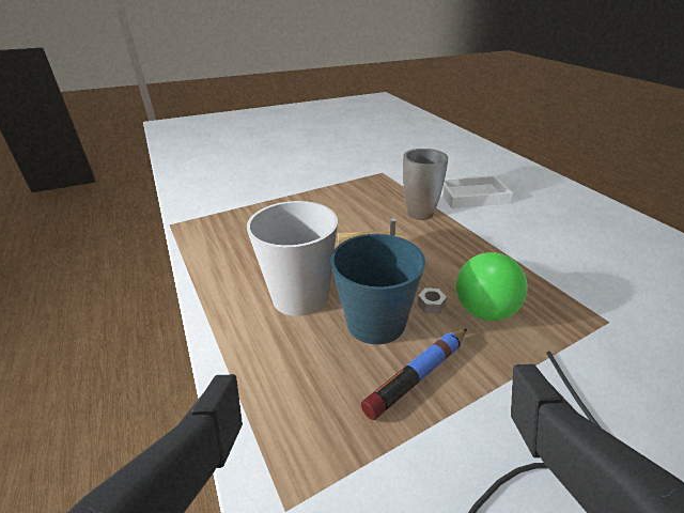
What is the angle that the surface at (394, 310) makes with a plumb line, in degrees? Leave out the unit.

9

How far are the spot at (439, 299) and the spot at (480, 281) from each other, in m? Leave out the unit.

0.056

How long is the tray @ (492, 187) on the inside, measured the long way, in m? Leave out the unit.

0.085

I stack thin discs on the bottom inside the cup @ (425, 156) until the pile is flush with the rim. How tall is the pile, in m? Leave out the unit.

0.086

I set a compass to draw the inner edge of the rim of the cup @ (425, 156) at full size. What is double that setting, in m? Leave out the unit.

0.052

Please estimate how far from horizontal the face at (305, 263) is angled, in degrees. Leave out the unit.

82

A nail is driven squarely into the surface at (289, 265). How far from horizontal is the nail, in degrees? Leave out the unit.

8

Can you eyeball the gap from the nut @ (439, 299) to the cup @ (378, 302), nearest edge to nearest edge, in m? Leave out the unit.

0.020

